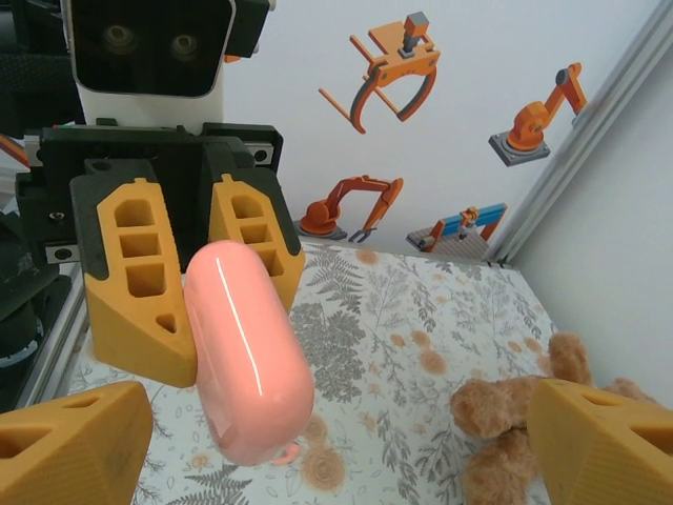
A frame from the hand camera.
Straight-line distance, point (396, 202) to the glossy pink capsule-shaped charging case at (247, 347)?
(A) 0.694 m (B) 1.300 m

A

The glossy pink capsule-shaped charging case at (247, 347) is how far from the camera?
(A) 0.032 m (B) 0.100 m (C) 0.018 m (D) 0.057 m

B

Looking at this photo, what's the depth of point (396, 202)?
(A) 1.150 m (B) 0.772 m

B

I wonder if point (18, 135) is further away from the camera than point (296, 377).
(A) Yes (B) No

A

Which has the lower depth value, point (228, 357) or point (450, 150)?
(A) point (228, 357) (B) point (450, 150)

A

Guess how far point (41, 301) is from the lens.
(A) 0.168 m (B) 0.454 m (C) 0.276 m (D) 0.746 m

B

